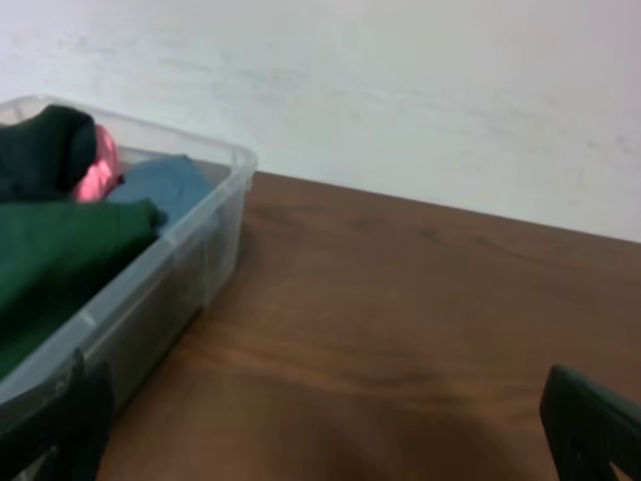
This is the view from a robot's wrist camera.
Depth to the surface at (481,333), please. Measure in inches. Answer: That's 17.5 in.
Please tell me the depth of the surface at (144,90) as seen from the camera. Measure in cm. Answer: The depth is 62.2 cm.
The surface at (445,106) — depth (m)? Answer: About 0.563 m from the camera.
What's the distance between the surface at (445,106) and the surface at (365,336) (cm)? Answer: ~32.5 cm
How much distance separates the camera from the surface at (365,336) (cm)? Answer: Maybe 42.7 cm.
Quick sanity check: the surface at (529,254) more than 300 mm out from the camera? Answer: yes
